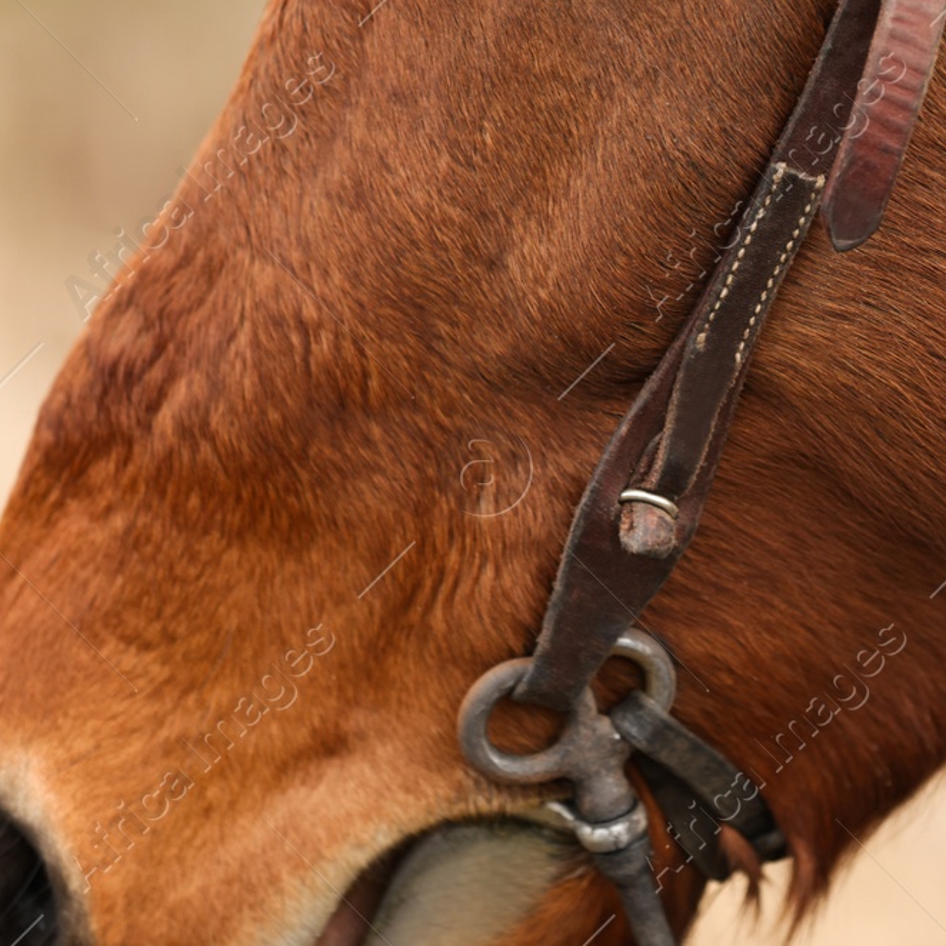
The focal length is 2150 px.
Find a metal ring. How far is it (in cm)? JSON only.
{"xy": [565, 736], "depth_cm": 59.0}
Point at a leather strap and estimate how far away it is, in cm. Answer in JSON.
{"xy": [700, 375], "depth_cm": 56.3}
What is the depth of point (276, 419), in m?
0.582
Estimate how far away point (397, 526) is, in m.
0.583
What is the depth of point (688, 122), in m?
0.558
